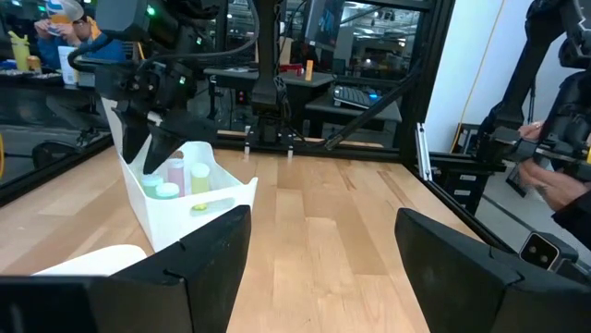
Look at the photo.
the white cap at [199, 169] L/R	left
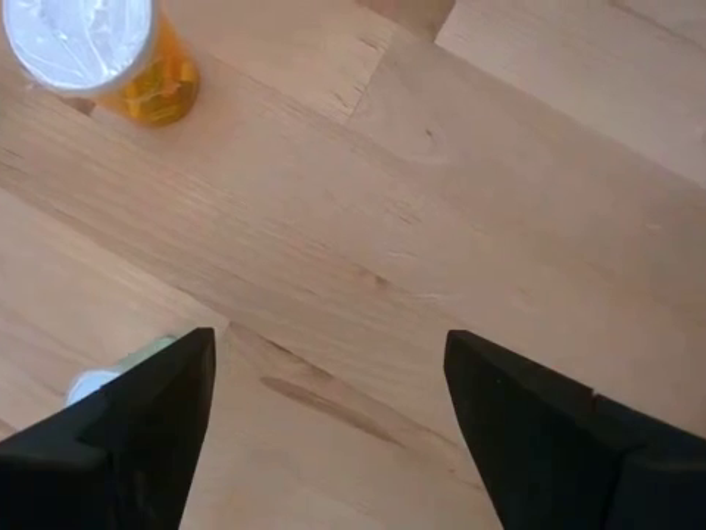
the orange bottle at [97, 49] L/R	left
